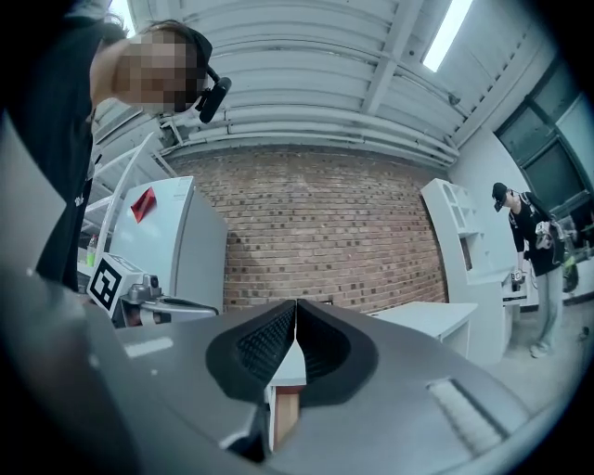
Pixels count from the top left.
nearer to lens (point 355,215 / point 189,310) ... point 189,310
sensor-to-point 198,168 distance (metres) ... 1.35
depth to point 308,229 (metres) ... 1.17
